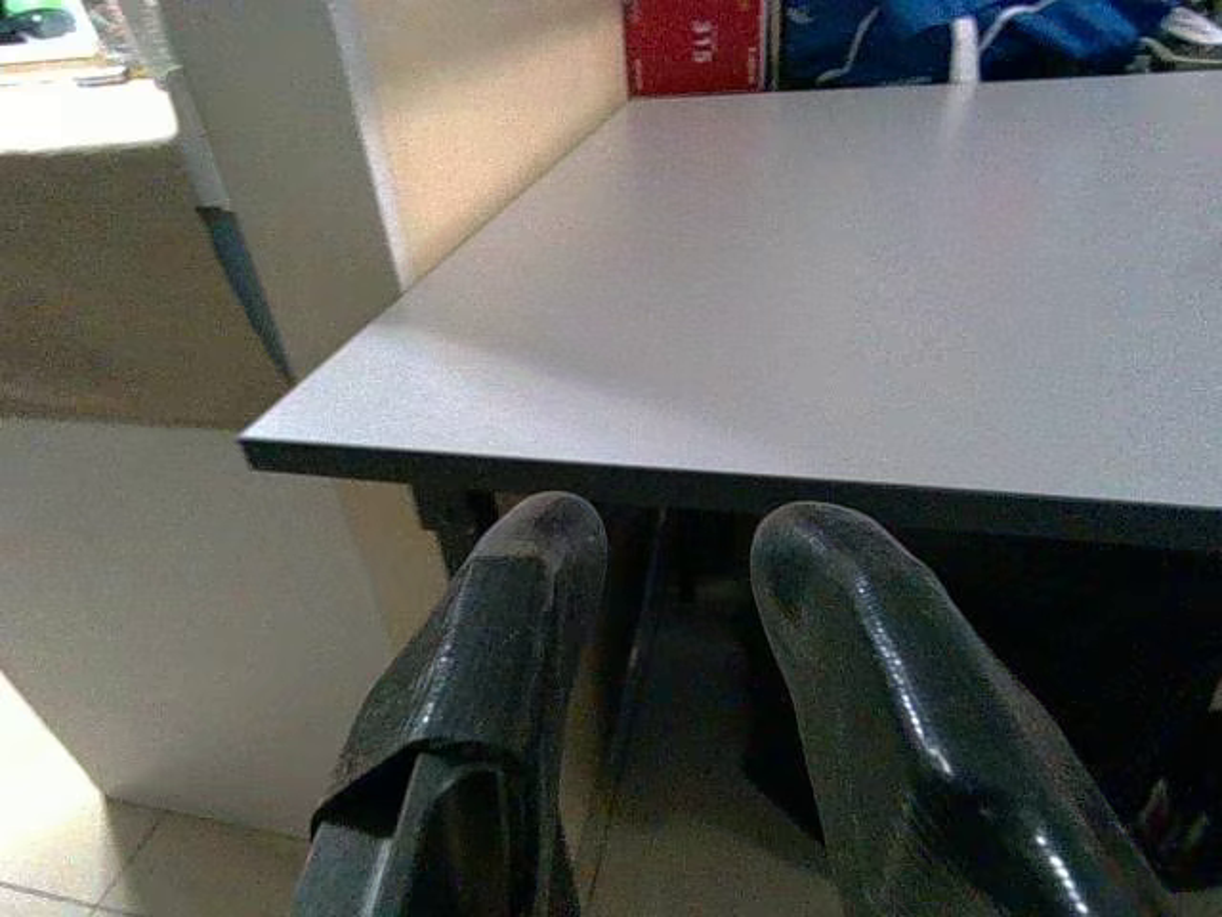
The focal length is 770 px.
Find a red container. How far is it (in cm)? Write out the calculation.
Position in the image: (690, 46)
Edges: (627, 47), (764, 47)
Span in pixels = 764 - 627 = 137 px
Physical span: about 15.2 cm
Distance from the camera = focal length * physical span / span in pixels = 770 * 15.2 / 137 = 85.4 cm
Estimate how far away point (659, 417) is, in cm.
29.5
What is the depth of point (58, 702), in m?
0.869
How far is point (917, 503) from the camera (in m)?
0.247
